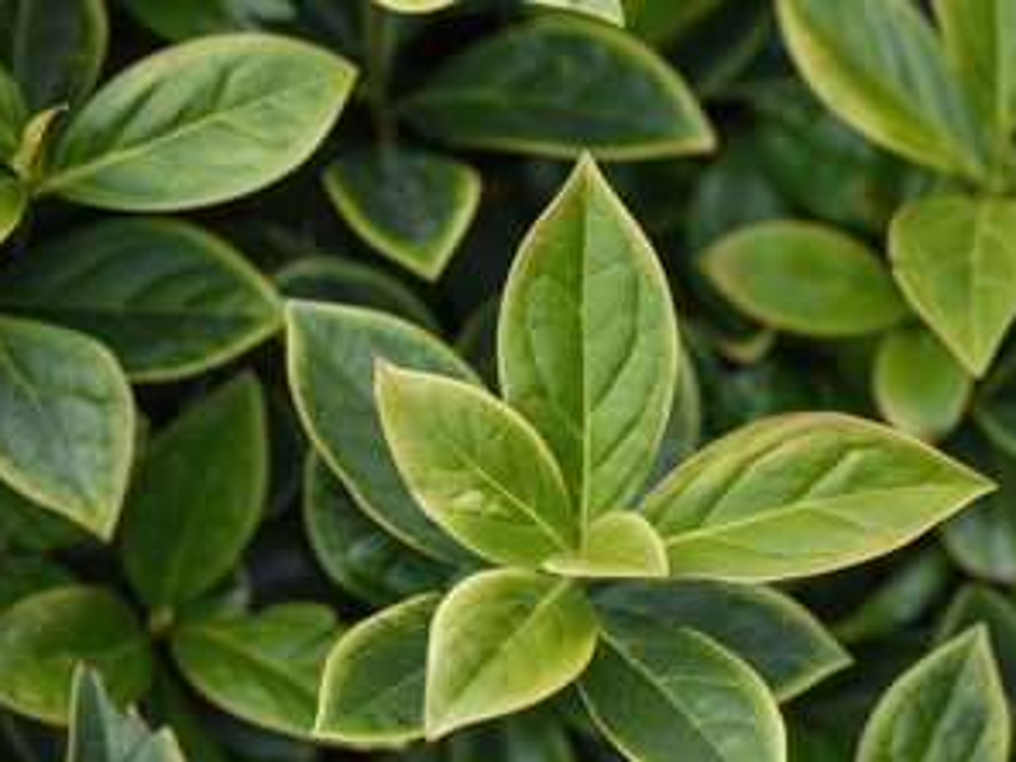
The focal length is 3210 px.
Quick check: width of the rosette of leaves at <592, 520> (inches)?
4.3 in.
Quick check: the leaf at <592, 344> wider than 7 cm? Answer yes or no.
No.
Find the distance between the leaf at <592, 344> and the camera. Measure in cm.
56.0 cm.
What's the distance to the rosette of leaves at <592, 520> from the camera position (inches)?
22.1 in.
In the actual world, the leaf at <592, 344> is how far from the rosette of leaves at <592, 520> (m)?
0.031 m.
